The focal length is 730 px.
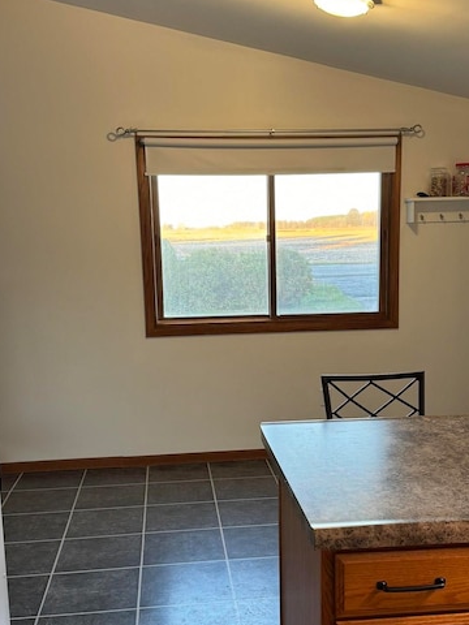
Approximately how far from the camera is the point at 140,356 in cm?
458

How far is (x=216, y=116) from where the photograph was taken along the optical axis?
176 inches

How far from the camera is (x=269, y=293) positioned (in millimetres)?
4661

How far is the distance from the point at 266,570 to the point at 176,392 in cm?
173

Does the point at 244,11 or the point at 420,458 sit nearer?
the point at 420,458

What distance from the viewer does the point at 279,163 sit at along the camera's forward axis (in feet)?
14.8

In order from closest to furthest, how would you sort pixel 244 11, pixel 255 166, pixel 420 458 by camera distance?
1. pixel 420 458
2. pixel 244 11
3. pixel 255 166

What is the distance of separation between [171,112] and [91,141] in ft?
1.64

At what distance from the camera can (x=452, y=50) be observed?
378 cm

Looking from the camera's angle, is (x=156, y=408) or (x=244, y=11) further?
(x=156, y=408)

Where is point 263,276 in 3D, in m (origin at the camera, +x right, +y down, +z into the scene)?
(0.19, -0.22, 4.66)

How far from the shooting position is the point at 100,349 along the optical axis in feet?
14.9

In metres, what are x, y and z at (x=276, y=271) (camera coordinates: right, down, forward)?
(0.27, -0.26, 4.64)

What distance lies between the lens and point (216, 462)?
4.67m

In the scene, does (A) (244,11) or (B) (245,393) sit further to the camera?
(B) (245,393)

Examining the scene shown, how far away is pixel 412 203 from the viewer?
4.62 metres

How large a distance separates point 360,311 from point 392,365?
42cm

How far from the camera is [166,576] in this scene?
308 cm

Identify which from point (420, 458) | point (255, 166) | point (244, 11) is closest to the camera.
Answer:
point (420, 458)

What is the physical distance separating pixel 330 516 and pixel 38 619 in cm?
185

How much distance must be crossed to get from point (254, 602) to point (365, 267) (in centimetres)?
251

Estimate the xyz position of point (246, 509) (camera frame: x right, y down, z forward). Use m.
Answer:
(0.07, 1.06, 3.82)

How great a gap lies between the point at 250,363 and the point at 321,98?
1.70m
